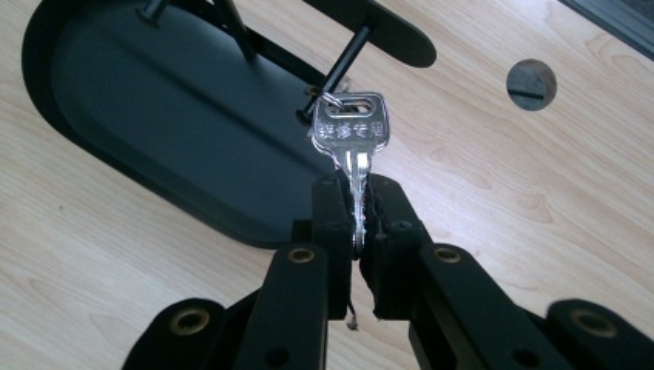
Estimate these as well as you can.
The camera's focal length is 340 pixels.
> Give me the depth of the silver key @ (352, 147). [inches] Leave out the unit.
3.9
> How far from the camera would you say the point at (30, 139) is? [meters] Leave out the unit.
0.288
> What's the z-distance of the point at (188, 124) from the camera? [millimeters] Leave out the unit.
294
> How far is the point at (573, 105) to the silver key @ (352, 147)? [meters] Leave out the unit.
0.319
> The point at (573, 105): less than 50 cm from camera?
yes
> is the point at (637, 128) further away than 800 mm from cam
no
